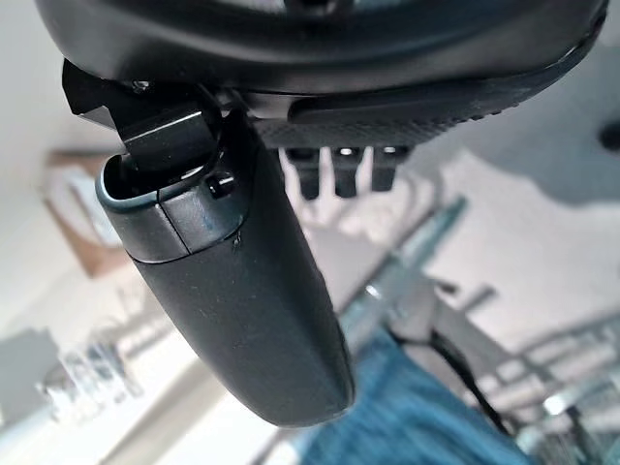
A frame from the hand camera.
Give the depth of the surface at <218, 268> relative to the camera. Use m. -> 0.059 m
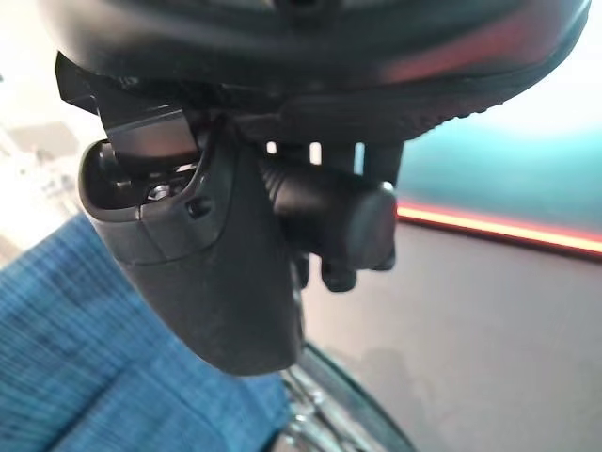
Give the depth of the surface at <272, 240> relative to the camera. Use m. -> 0.076 m
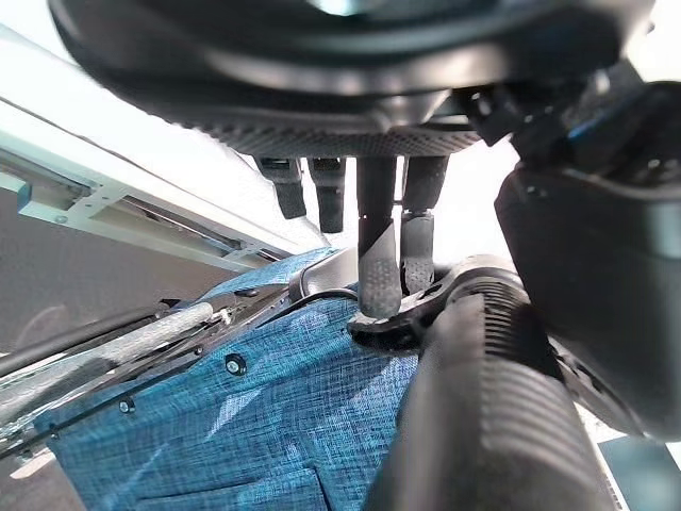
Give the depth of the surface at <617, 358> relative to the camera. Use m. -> 0.063 m
